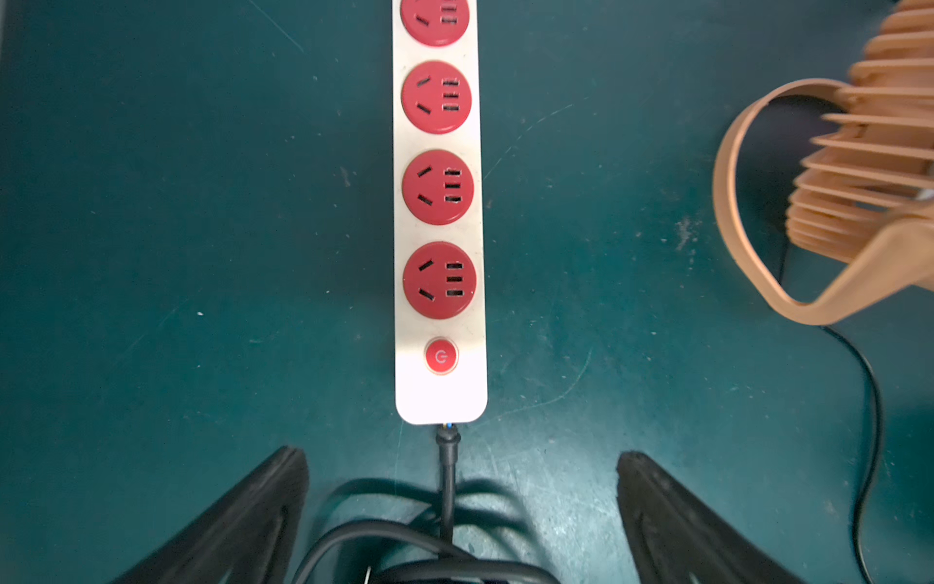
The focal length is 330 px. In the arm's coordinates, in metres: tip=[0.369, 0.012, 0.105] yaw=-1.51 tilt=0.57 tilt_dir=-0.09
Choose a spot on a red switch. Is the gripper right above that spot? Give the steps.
Red switch: at (442, 351)
Going straight down, the gripper lands at: (450, 407)
Error right in the image ≈ -0.003 m
Error up in the image ≈ 0.026 m
Image right, in the arm's axes = (cos(yaw), sin(yaw)) = (cos(-1.51), sin(-1.51)) = (0.061, -0.998)
Image up, in the arm's axes = (-sin(yaw), cos(yaw)) = (0.998, 0.061)
Move = error right × image right + error up × image up = -0.003 × (0.061, -0.998) + 0.026 × (0.998, 0.061) = (0.026, 0.005) m
Goal = tip + move = (0.369, 0.012) + (0.026, 0.005) = (0.395, 0.017) m
Length of the move = √(0.026² + 0.005²) = 0.026 m
Lined up (within 0.02 m)? 0.026 ≥ 0.02, so no
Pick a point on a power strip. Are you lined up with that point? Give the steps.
Power strip: at (436, 69)
Going straight down, the gripper lands at: (450, 407)
Error right in the image ≈ -0.007 m
Error up in the image ≈ 0.157 m
Image right, in the arm's axes = (cos(yaw), sin(yaw)) = (cos(-1.51), sin(-1.51)) = (0.061, -0.998)
Image up, in the arm's axes = (-sin(yaw), cos(yaw)) = (0.998, 0.061)
Move = error right × image right + error up × image up = -0.007 × (0.061, -0.998) + 0.157 × (0.998, 0.061) = (0.156, 0.017) m
Goal = tip + move = (0.369, 0.012) + (0.156, 0.017) = (0.525, 0.029) m
Length of the move = √(0.156² + 0.017²) = 0.157 m
Lined up (within 0.02 m)? 0.157 ≥ 0.02, so no
